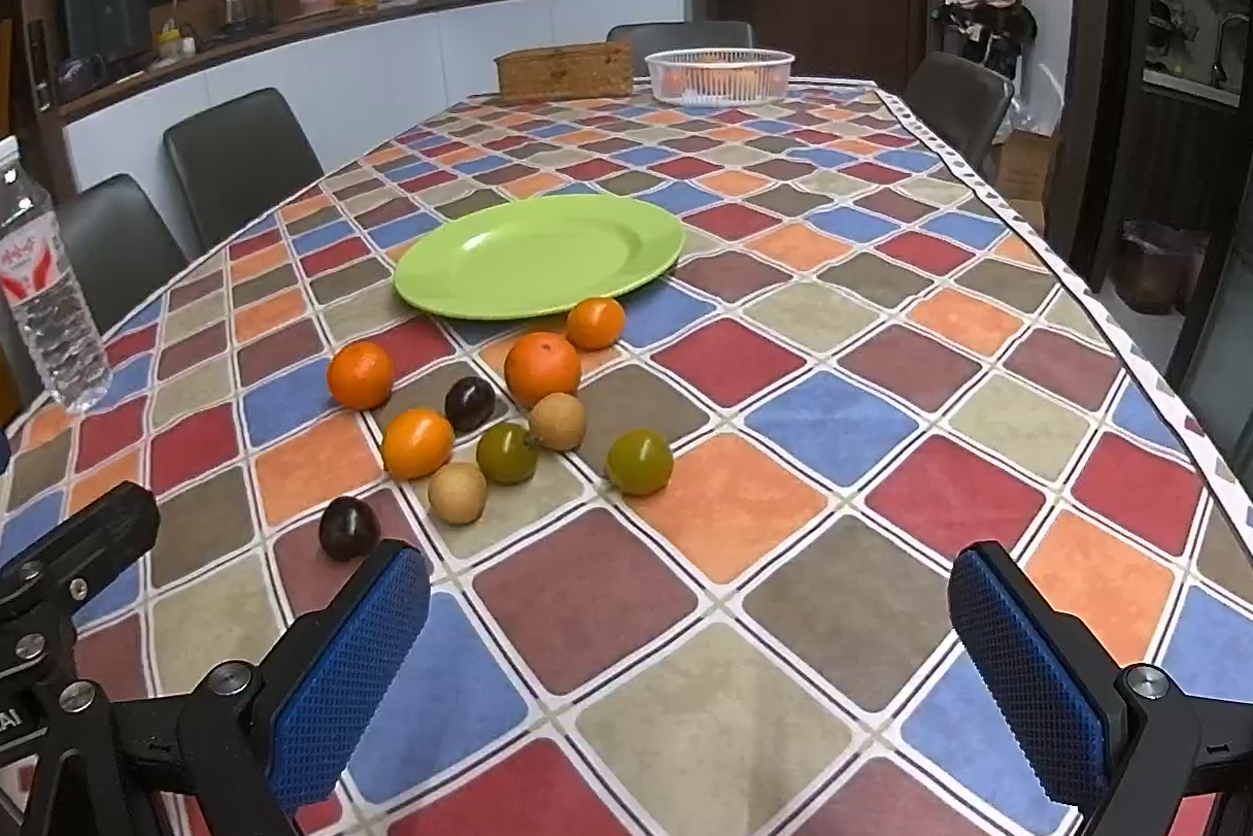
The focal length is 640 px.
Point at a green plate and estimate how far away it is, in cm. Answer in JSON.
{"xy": [534, 256], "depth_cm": 48.1}
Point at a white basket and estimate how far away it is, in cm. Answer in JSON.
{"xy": [682, 74], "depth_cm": 95.2}
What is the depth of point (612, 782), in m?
0.16
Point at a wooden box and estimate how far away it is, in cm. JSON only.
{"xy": [574, 70], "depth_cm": 108.2}
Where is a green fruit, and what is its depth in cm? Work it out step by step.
Location: (637, 461)
Endpoints: (616, 439), (663, 486)
Size in pixels = √((663 − 616)² + (486 − 439)²) = 66 px
Physical size ≈ 2.8 cm
Distance = focal length × physical size ÷ size in pixels = 640 × 2.8 ÷ 66 = 27.2 cm
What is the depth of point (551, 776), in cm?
16.5
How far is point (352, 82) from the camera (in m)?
1.48
